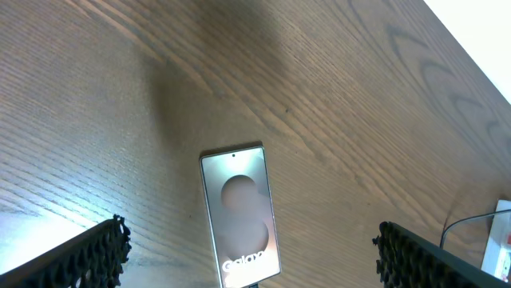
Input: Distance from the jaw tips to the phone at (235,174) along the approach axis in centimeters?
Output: 18 cm
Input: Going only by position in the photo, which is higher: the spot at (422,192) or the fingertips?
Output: The spot at (422,192)
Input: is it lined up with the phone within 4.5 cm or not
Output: No
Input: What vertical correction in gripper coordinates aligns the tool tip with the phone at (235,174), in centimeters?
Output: Down by 9 cm
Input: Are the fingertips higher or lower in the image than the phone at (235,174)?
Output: Lower
